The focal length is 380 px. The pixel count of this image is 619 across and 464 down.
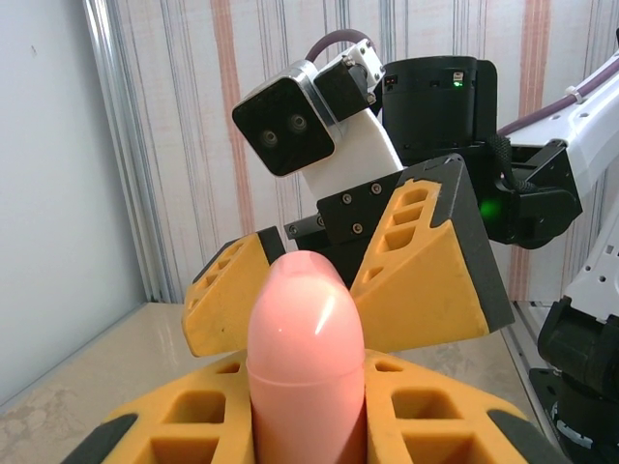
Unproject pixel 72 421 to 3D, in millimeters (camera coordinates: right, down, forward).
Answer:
(-313, 258, 500)

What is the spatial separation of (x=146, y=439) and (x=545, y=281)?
0.78 m

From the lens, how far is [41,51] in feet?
2.23

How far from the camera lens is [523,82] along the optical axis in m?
0.61

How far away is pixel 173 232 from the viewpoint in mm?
851

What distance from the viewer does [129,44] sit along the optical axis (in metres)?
0.75

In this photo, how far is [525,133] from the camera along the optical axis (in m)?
0.30

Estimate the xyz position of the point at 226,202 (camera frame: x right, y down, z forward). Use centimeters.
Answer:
(-16.7, -5.7, 79.9)

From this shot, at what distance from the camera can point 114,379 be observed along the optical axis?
58.3 cm

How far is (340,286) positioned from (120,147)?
847mm

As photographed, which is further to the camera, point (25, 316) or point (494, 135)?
point (25, 316)

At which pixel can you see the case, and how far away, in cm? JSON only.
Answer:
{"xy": [305, 348], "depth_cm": 6.0}

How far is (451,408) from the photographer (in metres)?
0.06

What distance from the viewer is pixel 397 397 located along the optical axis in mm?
69

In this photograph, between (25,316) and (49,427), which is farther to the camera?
(25,316)

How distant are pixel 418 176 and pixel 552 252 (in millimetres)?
661

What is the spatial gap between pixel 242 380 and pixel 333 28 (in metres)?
0.70

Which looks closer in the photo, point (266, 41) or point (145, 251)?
point (266, 41)
